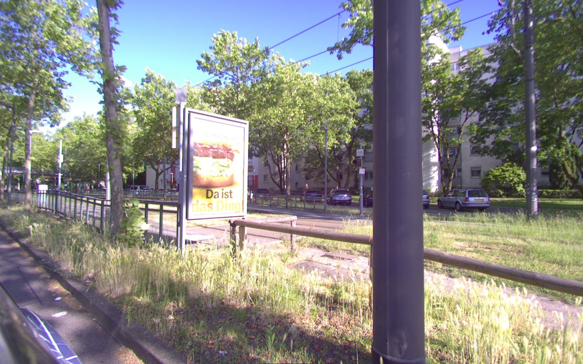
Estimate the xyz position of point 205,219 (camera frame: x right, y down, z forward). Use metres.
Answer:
(-1.49, 0.68, 5.54)

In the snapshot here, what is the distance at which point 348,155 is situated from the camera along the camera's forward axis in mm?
40607

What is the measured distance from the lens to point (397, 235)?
27.7ft

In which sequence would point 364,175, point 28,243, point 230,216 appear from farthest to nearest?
point 364,175
point 28,243
point 230,216

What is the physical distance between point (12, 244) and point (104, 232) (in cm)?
305

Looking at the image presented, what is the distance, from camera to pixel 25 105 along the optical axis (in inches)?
684

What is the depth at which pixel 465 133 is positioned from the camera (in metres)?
32.4

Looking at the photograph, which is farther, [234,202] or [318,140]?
[318,140]

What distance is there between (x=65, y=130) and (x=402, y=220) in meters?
78.5

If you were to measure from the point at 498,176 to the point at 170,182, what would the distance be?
227 ft

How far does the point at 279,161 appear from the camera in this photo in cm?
4663

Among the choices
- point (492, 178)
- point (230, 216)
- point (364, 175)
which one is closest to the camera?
point (230, 216)

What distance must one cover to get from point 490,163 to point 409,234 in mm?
36056

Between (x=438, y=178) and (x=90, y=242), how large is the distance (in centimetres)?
3818

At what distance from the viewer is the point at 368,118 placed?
33942mm

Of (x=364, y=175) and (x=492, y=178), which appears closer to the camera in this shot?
(x=492, y=178)

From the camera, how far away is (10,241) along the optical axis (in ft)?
27.9

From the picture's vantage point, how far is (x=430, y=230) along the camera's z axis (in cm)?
961

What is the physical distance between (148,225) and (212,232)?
13.8ft

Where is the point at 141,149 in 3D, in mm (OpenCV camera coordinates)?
(-20142, -4298, 41828)

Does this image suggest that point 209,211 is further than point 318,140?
No

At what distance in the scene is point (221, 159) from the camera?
5.81 metres

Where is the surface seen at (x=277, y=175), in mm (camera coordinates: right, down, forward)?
(-1525, -939, 51391)
